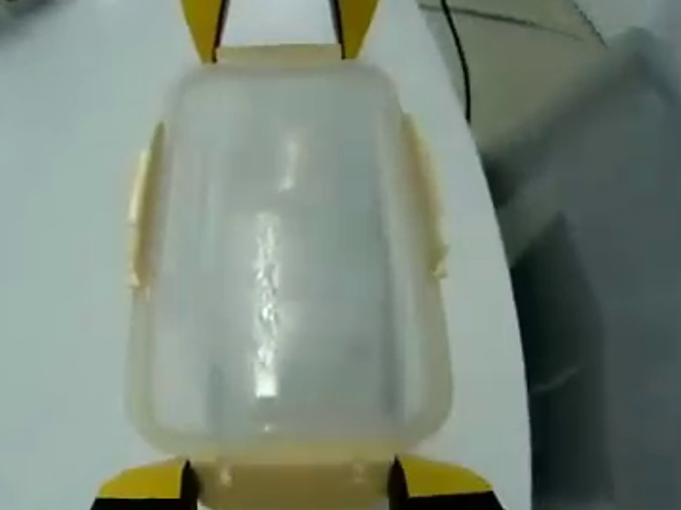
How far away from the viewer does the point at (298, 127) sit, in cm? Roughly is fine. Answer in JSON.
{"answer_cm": 21}
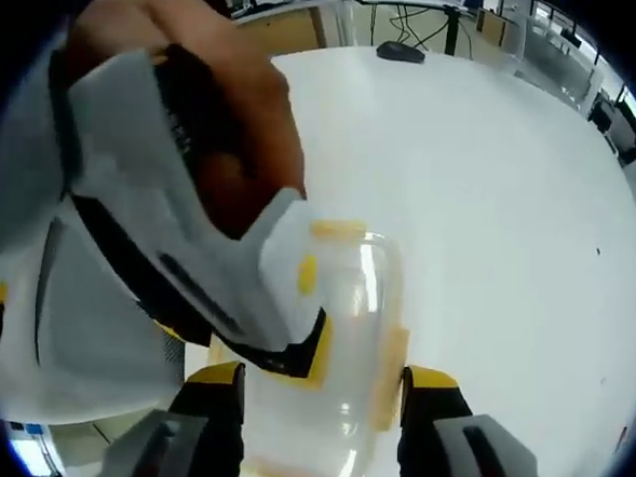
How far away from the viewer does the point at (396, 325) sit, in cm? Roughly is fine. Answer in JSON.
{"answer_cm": 18}
